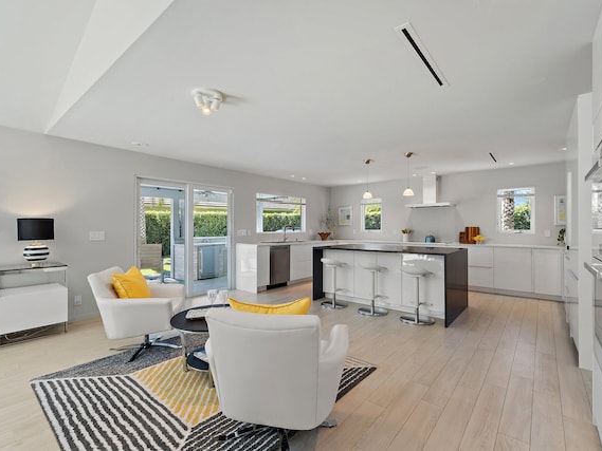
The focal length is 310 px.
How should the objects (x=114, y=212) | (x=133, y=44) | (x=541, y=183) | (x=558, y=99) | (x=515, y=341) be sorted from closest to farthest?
(x=133, y=44) < (x=558, y=99) < (x=515, y=341) < (x=114, y=212) < (x=541, y=183)

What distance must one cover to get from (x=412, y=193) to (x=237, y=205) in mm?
3496

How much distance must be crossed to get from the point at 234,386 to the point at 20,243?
12.9 feet

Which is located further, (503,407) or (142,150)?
(142,150)

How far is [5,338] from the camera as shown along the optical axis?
11.7 ft

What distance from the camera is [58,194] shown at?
163 inches

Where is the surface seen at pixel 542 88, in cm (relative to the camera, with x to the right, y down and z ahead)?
(210, -120, 274)

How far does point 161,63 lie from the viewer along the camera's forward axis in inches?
88.5

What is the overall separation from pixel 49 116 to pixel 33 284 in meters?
2.18

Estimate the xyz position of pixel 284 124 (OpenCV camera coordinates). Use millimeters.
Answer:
(-202, -1197, 3629)

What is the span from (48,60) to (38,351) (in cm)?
297

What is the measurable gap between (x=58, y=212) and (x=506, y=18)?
5.17 metres

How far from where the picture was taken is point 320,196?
29.2 feet

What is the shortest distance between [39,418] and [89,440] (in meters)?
0.55

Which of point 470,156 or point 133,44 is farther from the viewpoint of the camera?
point 470,156

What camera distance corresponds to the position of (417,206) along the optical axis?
7.28 metres

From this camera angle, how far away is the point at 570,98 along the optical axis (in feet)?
9.72

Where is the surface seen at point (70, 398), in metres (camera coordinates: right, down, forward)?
(-1.77, 1.33, 2.33)

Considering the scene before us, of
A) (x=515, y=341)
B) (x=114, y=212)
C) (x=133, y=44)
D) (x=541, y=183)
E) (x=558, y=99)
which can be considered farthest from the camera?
(x=541, y=183)

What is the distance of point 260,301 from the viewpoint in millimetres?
5610

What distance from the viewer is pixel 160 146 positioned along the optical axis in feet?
15.0

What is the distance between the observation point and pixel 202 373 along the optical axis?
2.81 meters

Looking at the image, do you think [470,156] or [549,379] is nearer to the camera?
[549,379]
